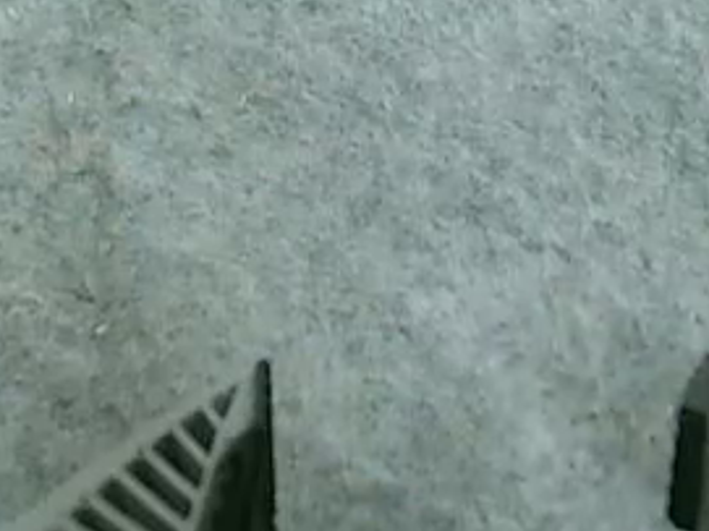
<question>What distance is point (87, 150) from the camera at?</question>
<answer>It's 19cm away.</answer>
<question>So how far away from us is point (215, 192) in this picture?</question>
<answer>It's about 20cm away.</answer>
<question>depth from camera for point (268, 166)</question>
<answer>I'd estimate 21cm.</answer>
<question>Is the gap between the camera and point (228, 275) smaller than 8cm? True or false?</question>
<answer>False.</answer>
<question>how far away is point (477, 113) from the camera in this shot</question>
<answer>Point (477, 113) sits about 23cm away.</answer>
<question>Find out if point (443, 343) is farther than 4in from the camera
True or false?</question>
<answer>True.</answer>
